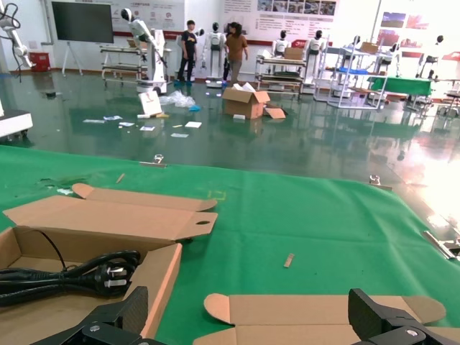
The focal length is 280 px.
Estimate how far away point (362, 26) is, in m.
5.104
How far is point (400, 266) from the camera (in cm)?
45.0
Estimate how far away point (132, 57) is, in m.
5.406
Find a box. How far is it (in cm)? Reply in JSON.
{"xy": [246, 103], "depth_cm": 405.8}
